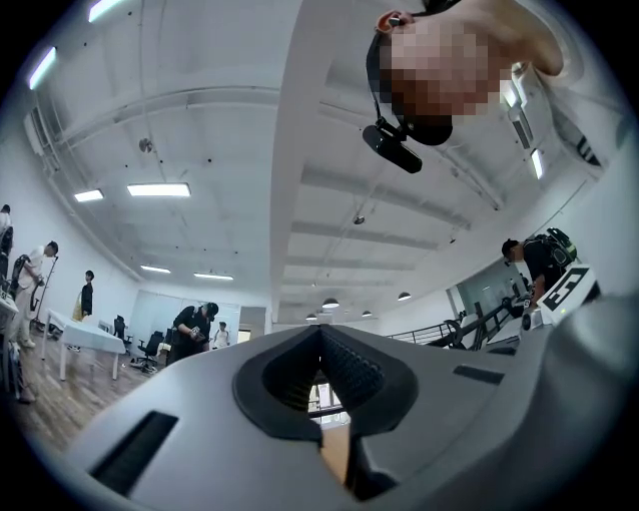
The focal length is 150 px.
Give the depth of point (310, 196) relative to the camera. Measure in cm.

approx. 313 centimetres

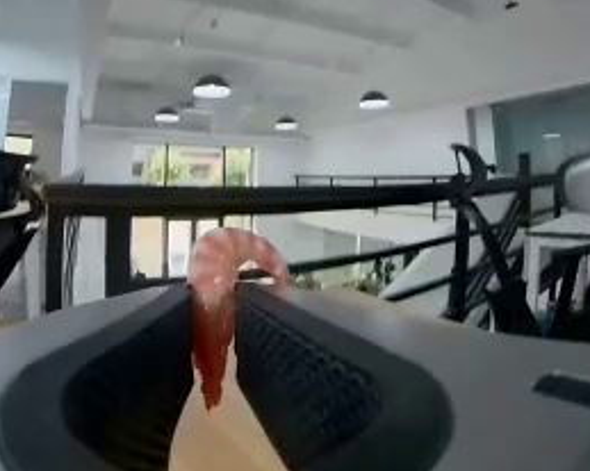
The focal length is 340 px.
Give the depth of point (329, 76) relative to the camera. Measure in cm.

approx. 757 centimetres

